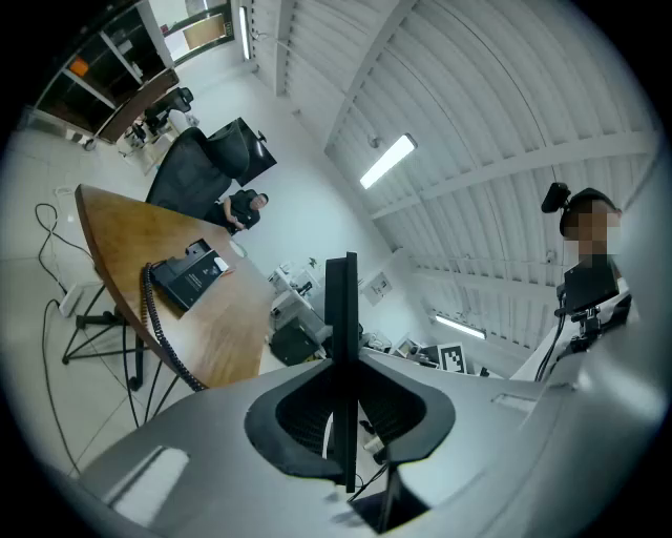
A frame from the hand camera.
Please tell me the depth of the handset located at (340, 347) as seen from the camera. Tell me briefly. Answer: Looks like 0.3 ft.
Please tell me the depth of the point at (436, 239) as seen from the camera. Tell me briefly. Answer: Looks like 7.6 ft.
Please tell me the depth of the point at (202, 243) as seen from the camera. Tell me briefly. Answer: Looks like 1.2 ft.
